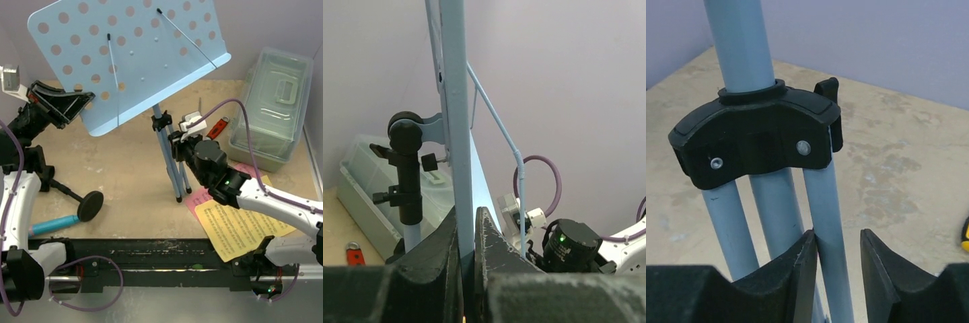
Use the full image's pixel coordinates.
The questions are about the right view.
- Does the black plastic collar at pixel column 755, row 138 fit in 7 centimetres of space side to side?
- Yes
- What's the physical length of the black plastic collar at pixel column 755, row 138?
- I'd put the black plastic collar at pixel column 755, row 138 at 6 centimetres.
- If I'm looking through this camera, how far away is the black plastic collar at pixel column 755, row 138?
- Somewhere near 11 centimetres.
